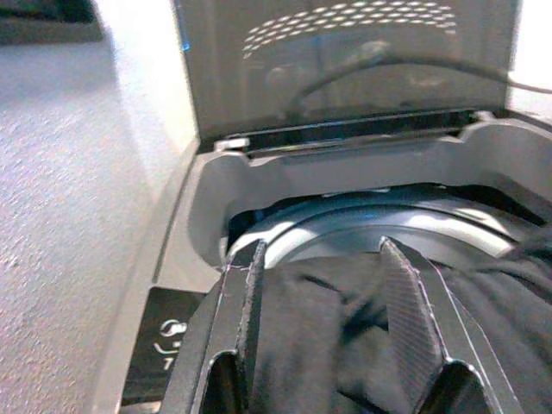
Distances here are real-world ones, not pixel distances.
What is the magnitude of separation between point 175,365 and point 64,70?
0.502 m

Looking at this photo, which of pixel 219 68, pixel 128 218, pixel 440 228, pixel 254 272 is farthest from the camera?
pixel 128 218

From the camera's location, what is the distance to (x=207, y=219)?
1.204ft

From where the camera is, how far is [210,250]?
0.324m

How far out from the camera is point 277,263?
49.5 centimetres

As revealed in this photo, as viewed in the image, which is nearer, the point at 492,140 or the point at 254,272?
the point at 254,272

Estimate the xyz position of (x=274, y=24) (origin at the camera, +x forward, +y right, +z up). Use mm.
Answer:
(420, -7, 222)

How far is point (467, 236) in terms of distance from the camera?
19.19 inches

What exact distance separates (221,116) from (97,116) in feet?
0.678

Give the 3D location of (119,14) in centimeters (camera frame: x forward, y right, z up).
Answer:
(56.5, -26.1, 31.6)

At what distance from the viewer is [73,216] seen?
16.79 inches

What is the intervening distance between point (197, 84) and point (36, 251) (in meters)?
0.258

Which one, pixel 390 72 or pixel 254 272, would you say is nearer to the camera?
pixel 254 272

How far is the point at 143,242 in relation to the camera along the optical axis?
28.2 cm

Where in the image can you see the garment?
[336,346]

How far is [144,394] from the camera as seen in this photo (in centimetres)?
18.2

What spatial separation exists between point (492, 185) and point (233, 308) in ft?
1.580

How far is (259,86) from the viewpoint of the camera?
44.6 cm
